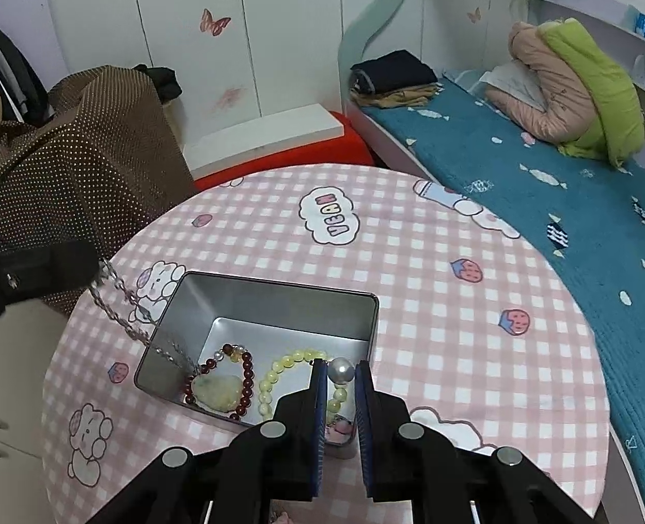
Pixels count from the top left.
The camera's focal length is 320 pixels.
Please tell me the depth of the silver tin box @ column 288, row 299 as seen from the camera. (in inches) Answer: Approx. 8.6 inches.
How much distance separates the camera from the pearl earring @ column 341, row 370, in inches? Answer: Approx. 4.9 inches.
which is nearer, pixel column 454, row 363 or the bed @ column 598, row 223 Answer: Pixel column 454, row 363.
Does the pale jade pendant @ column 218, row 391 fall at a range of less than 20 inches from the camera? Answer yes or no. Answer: Yes.
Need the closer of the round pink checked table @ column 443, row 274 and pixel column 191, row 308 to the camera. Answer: Pixel column 191, row 308.
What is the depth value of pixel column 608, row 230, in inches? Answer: Approx. 25.4 inches.
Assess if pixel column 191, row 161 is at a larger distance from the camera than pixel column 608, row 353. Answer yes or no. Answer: Yes.
